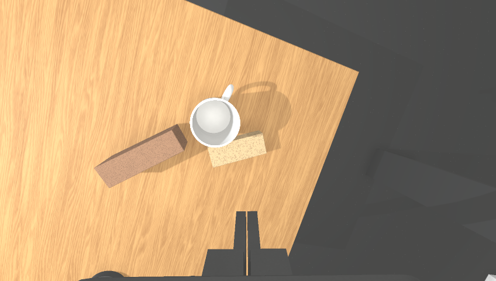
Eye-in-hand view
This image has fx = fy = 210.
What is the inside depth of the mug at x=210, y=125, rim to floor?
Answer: Approx. 4 in
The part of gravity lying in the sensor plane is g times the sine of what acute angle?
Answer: Approx. 17 deg
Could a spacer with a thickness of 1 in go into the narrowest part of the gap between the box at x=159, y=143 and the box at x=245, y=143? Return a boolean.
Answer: True
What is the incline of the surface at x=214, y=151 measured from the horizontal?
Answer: Approx. 0 deg
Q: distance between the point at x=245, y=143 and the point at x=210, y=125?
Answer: Approx. 4 in
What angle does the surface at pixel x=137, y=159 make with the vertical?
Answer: Approx. 90 deg
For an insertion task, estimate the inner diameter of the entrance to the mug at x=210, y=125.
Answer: Approx. 3 in
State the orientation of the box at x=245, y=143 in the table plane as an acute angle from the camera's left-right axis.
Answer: Approx. 12 deg
